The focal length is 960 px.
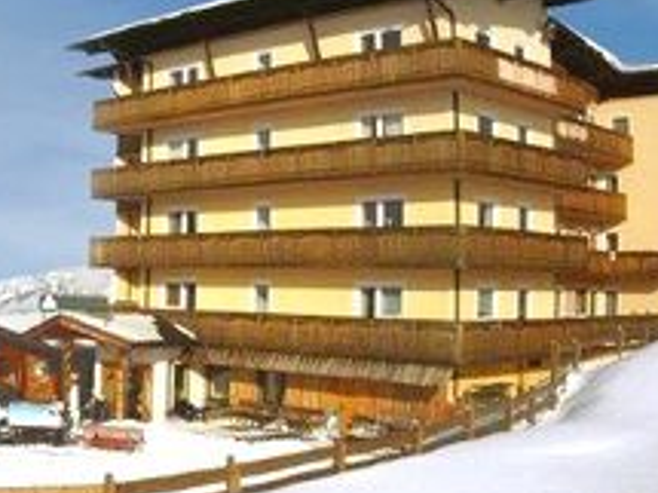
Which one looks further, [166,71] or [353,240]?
[166,71]

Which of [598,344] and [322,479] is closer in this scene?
[322,479]

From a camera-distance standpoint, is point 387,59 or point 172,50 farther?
point 172,50

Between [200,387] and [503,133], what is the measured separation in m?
13.8

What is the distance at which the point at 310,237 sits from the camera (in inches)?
1294

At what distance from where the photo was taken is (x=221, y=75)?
37.1 metres

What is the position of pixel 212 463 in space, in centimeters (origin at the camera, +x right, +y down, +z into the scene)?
(-294, 545, 2419)

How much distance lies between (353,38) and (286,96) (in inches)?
121

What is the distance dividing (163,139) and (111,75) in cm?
491

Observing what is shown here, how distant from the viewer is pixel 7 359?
34.2 meters

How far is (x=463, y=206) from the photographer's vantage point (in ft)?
104

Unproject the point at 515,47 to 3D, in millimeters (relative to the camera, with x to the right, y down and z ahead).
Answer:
(6094, -6821, 35254)

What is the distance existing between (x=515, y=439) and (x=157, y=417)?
50.5 feet

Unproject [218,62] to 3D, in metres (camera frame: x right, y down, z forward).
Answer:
(-4.30, -7.13, 37.31)

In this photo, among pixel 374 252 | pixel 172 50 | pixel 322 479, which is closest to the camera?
pixel 322 479

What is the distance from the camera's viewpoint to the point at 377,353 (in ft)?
103

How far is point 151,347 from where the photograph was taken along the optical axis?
33.8 m

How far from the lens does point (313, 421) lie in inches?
1233

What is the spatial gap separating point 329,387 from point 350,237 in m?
5.13

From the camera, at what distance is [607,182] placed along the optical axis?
43307 mm

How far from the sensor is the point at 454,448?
72.1 ft

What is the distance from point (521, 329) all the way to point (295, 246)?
7526mm

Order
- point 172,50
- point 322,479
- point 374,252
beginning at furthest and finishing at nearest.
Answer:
point 172,50 → point 374,252 → point 322,479
